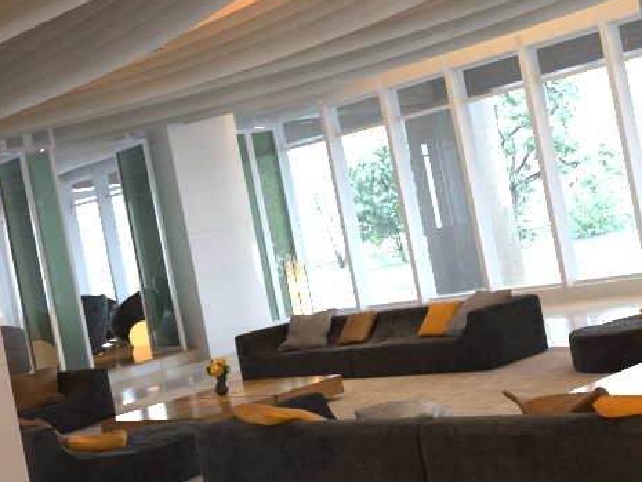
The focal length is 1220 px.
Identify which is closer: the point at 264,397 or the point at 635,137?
the point at 264,397

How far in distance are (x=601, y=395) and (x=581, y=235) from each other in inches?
441

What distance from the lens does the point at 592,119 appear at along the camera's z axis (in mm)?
15881

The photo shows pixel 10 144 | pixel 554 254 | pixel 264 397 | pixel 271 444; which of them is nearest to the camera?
pixel 271 444

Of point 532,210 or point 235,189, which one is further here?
point 235,189

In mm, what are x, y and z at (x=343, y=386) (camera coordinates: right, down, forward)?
(211, 1344, 11427)

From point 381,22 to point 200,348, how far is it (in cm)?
705

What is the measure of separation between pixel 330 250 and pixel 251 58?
684cm

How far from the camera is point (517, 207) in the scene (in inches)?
672

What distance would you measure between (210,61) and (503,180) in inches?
203

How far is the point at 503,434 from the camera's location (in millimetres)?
5473

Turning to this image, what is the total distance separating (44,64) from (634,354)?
21.9ft

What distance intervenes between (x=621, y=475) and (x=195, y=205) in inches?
549

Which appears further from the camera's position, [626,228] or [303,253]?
[303,253]

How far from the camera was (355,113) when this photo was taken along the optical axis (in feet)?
62.9

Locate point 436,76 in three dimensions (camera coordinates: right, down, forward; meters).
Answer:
(1.69, -2.39, 17.71)

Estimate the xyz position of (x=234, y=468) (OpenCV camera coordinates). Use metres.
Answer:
(-0.48, 1.28, 7.01)

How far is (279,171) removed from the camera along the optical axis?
2028 centimetres

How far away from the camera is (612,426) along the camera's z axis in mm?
5029

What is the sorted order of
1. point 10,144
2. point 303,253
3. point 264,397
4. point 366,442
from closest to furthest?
1. point 366,442
2. point 264,397
3. point 10,144
4. point 303,253

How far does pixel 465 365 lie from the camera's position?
11408 millimetres

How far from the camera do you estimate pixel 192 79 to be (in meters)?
14.3

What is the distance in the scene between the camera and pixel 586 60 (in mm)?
15823
